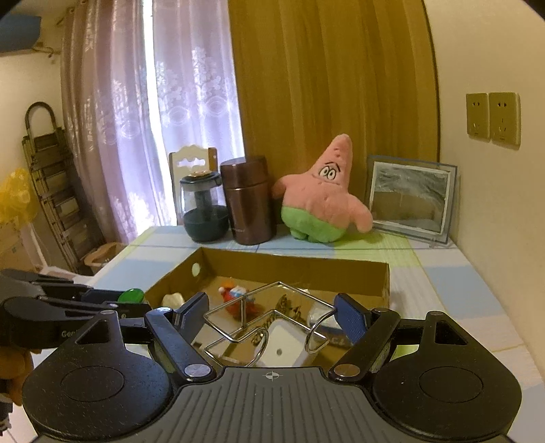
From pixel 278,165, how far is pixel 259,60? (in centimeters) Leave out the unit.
27.1
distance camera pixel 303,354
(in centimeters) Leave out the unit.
24.0
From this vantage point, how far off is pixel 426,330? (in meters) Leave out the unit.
0.070
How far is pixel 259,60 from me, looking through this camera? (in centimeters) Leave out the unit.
50.2
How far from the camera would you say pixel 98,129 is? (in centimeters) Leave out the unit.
146.6
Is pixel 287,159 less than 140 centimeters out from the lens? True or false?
True
